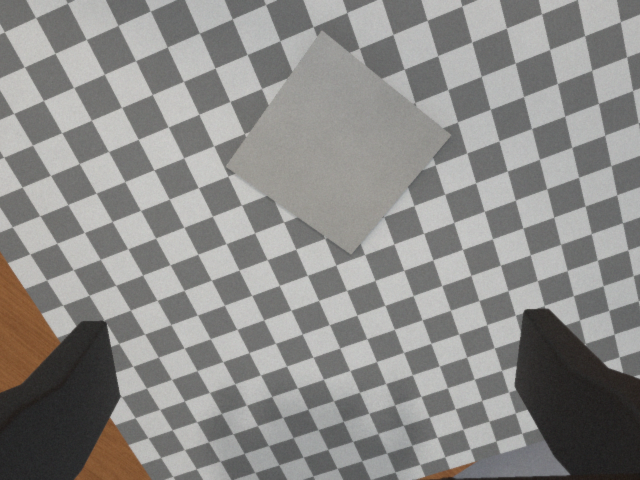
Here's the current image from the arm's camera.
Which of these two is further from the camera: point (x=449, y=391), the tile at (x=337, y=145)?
point (x=449, y=391)
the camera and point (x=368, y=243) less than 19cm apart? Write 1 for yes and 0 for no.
0
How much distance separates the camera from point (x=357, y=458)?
approx. 39.9cm
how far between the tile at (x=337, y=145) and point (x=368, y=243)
approx. 6.5cm
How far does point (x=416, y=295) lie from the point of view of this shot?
approx. 35.0cm
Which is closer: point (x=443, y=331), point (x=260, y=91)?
point (x=260, y=91)
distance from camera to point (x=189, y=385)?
approx. 37.4cm
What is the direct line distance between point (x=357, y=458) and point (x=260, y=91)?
approx. 26.5cm
